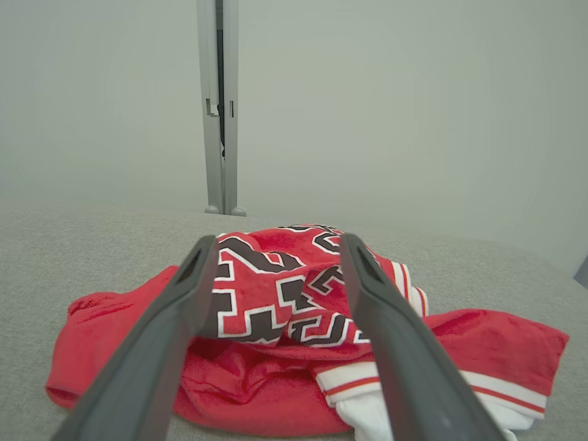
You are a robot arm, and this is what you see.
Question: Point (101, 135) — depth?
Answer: Around 68.9 cm.

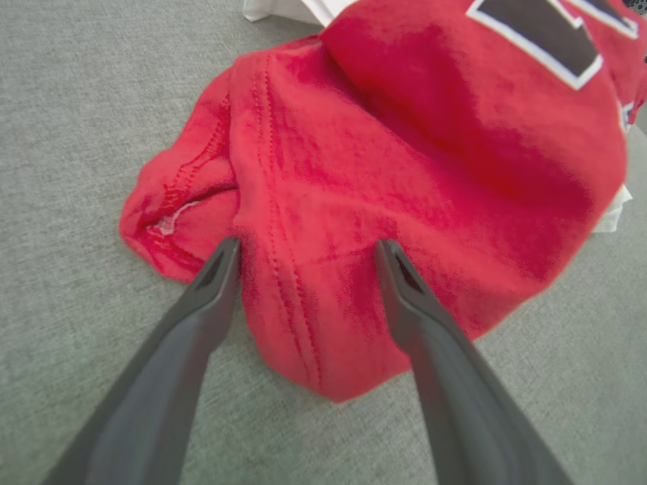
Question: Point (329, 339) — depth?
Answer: Around 9.9 cm.

